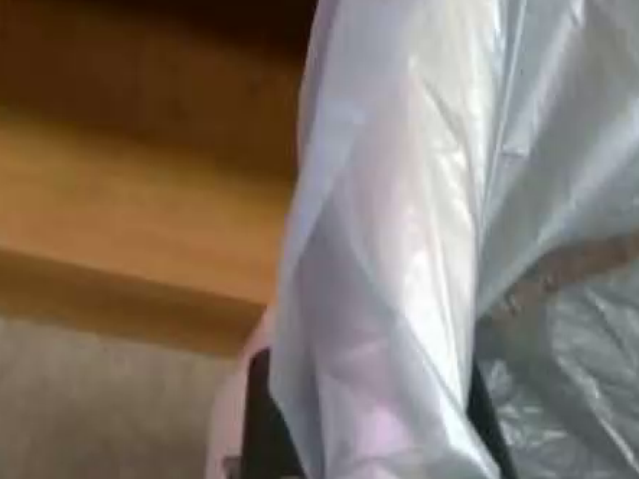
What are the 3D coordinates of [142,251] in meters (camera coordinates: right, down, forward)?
(-0.111, 0.006, 0.435)

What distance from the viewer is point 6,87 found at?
465mm

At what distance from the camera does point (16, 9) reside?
50.4 cm

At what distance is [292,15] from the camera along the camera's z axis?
1.995 feet

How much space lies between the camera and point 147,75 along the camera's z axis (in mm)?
516

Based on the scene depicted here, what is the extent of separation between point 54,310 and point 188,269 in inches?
3.72

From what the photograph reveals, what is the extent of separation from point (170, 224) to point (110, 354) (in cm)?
8.0

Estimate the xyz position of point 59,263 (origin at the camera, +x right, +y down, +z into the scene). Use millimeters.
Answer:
(-155, 11, 413)

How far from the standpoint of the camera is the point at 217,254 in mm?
452

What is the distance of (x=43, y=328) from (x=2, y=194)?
2.94 inches

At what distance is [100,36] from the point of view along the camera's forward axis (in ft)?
1.707

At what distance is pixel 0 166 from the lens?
1.416ft

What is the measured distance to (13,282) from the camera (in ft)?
1.417

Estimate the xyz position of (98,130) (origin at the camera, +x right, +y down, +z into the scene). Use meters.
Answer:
(-0.149, -0.055, 0.474)

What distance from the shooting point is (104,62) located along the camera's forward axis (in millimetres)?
507
